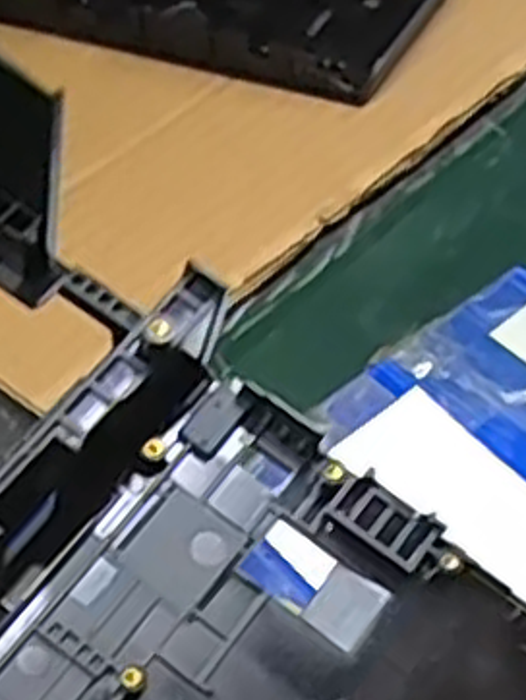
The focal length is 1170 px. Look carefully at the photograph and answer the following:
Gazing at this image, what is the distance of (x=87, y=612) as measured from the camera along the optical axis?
142 millimetres

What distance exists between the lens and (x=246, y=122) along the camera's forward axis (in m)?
0.445

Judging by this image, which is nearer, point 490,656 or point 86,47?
point 490,656

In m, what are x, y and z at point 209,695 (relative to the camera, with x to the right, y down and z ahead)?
(-0.006, 0.042, 0.140)

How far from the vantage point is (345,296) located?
1.268 feet

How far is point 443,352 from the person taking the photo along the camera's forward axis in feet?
1.177

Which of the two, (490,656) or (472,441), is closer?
(490,656)

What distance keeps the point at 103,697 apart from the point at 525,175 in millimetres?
322

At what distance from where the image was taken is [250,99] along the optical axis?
1.472 feet

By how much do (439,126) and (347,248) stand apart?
0.061m

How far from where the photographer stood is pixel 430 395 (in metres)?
0.343

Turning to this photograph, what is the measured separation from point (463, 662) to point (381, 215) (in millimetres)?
275

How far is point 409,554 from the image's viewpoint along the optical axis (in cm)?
15.5

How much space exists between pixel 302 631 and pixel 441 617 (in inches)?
0.76

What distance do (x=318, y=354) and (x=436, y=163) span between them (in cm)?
10.0

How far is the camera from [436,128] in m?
0.425

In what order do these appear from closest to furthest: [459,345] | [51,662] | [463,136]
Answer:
[51,662]
[459,345]
[463,136]

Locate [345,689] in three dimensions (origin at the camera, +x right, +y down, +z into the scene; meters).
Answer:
(0.011, 0.043, 0.145)

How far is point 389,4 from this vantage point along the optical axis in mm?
474

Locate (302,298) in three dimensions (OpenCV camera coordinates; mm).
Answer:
(13, -16, 387)

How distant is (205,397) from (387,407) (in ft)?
0.620

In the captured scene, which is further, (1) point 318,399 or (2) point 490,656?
(1) point 318,399

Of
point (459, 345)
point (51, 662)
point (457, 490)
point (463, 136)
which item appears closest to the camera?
point (51, 662)
